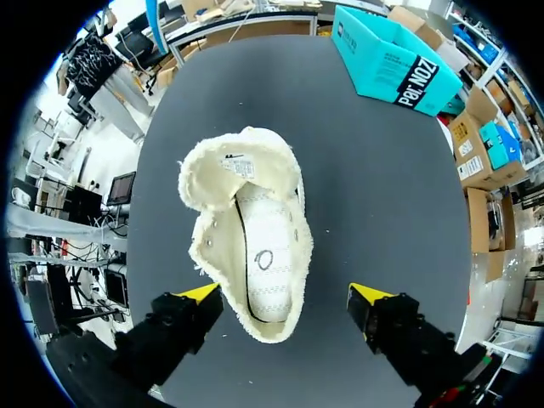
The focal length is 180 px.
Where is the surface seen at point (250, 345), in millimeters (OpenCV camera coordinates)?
(-48, 183, 204)

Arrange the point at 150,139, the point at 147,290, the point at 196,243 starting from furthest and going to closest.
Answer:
the point at 150,139, the point at 147,290, the point at 196,243

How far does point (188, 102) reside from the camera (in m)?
0.292

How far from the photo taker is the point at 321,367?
0.629 feet

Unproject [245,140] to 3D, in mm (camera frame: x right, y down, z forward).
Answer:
(-24, -47, 101)

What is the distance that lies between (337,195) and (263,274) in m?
0.143

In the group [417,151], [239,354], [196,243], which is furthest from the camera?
[417,151]

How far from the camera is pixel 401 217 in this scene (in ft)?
0.755

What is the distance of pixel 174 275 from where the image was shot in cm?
22.6

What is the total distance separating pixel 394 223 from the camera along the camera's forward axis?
22.9 centimetres

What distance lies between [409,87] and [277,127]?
28.2cm

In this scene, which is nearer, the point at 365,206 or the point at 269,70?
the point at 365,206

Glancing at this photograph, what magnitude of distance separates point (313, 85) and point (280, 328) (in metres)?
0.413

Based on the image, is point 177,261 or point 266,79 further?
point 266,79

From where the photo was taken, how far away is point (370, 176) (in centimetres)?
24.3

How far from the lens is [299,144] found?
25.6 cm

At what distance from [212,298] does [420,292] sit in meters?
0.296

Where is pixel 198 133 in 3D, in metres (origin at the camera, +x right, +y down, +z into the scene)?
(-0.154, -0.152, 0.271)

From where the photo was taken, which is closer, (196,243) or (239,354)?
(196,243)

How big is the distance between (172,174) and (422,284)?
0.453m

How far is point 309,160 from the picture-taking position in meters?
0.250

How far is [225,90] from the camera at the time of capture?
0.955ft

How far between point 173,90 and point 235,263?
1.502 feet
